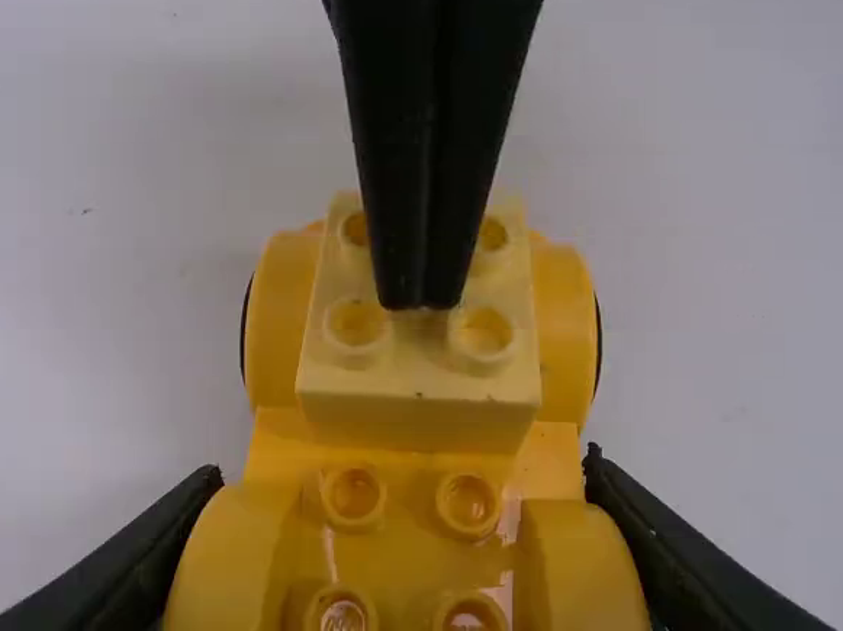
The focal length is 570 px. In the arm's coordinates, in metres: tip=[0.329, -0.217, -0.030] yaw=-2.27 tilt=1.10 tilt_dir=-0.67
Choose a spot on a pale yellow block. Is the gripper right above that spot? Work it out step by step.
Pale yellow block: pixel (418, 414)
Going straight down, the gripper lands at: (404, 493)
Gap right in the image ≈ 0.002 m
Gap up in the image ≈ 0.002 m
Image right, in the arm's axes = (cos(yaw), sin(yaw)) = (cos(-2.27), sin(-2.27)) = (-0.644, -0.765)
Image up, in the arm's axes = (-sin(yaw), cos(yaw)) = (0.765, -0.644)
Move = gap right × image right + gap up × image up = 0.002 × (-0.644, -0.765) + 0.002 × (0.765, -0.644) = (0.000, -0.003) m
Target = tip + move = (0.329, -0.217) + (0.000, -0.003) = (0.329, -0.220) m
Distance to move = √(0.000² + (-0.003)²) = 0.003 m
Lined up (within 0.02 m)? 0.003 < 0.02, so yes
